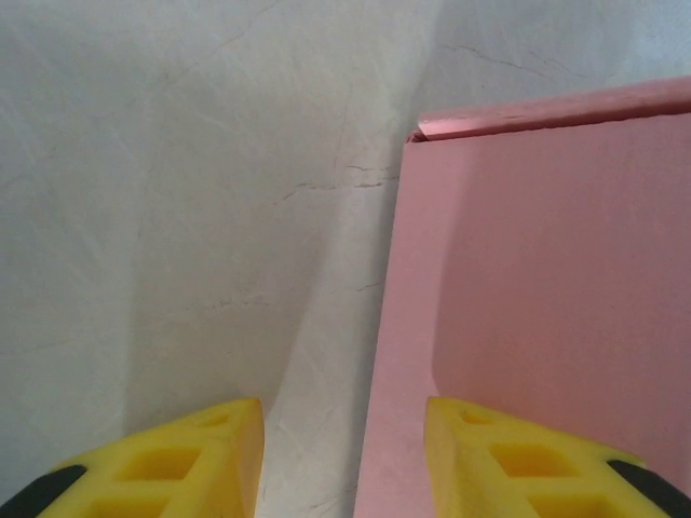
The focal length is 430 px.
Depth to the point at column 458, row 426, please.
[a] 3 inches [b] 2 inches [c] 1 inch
a
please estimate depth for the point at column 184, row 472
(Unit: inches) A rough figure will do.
3 inches
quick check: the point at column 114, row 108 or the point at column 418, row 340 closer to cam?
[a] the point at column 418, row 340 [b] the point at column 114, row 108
b
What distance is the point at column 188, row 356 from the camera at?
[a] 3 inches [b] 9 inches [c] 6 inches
a
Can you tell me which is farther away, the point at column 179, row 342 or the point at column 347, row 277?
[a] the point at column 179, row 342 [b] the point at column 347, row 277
b
